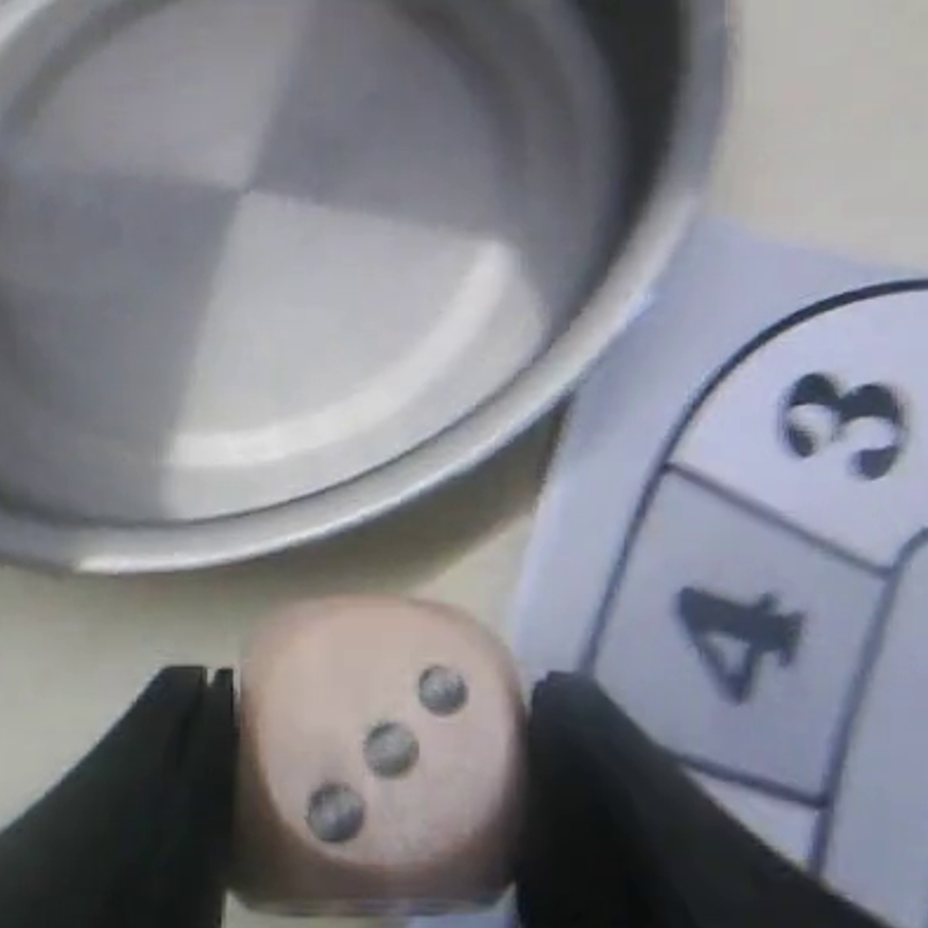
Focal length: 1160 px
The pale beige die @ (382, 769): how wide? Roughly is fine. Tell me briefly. The pale beige die @ (382, 769): about 3 centimeters.
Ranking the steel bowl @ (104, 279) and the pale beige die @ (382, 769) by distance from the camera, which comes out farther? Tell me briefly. Farther: the steel bowl
